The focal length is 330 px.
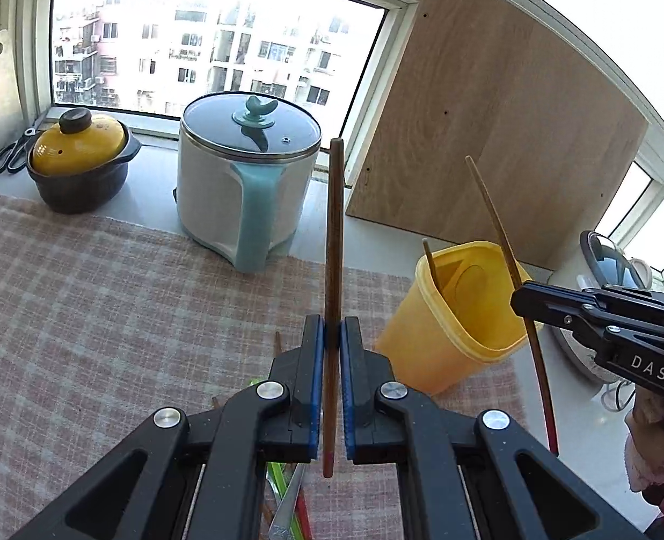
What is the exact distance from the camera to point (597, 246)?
465mm

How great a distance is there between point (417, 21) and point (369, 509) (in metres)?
0.562

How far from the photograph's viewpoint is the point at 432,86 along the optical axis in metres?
0.396

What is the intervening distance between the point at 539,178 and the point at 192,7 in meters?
0.664

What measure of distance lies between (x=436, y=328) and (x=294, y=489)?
0.190 metres

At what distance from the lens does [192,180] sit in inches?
12.98

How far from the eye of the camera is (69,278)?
0.975 ft

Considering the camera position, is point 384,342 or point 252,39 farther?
point 252,39

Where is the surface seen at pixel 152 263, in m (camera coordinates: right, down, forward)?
(-0.213, -0.004, 0.353)

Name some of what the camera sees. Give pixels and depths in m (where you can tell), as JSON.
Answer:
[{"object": "metal utensil", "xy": [288, 510], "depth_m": 0.231}, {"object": "yellow lid", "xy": [79, 166], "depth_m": 0.306}, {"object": "checked cloth", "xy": [60, 311], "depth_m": 0.270}, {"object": "brown wooden chopstick", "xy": [334, 236]}]

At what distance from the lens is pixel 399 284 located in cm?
45.7

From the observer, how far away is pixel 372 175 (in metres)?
0.484

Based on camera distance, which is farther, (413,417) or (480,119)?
(480,119)

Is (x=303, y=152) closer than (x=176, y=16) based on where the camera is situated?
Yes

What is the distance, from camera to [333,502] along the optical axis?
250 millimetres

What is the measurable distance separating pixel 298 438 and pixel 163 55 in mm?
619

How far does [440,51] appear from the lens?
36.1cm

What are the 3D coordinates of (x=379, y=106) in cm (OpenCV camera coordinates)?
(6.9, -23.3, 43.1)
